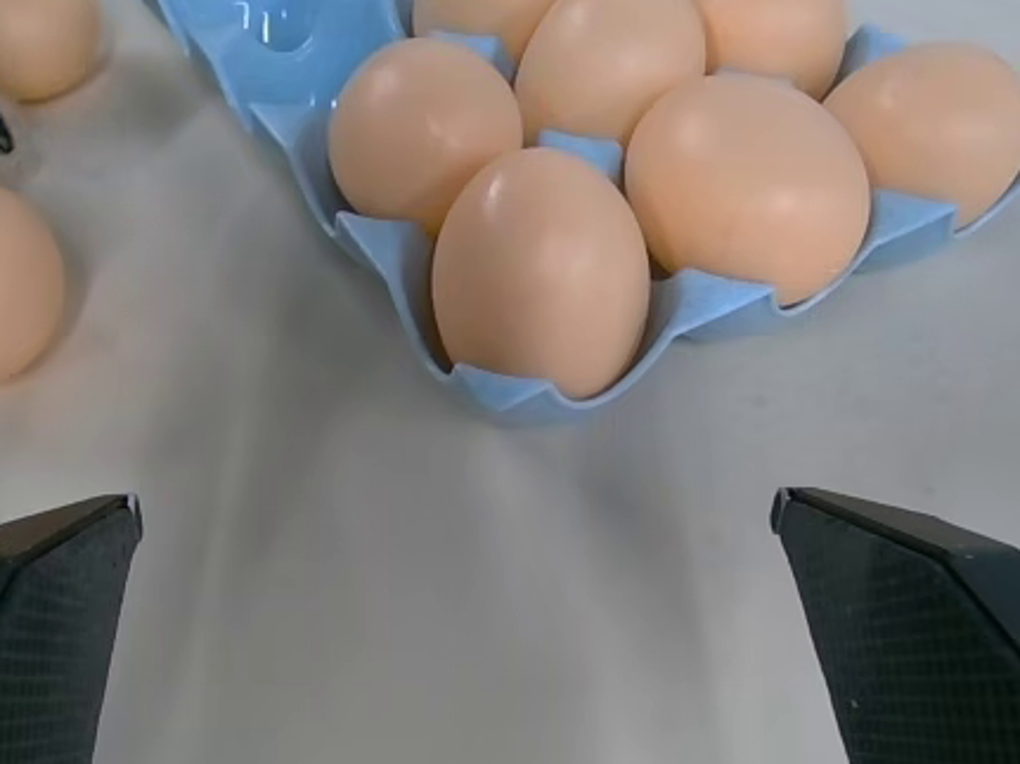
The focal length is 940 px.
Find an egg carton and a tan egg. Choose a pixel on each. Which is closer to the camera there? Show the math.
Egg carton: pixel (256, 5), depth: about 27.1 cm
Tan egg: pixel (935, 117), depth: about 18.4 cm
Compare the depths: 18.4 < 27.1
Closer to the camera: tan egg
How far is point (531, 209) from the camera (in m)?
0.16
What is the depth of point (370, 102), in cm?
18.6
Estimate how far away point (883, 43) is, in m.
0.21
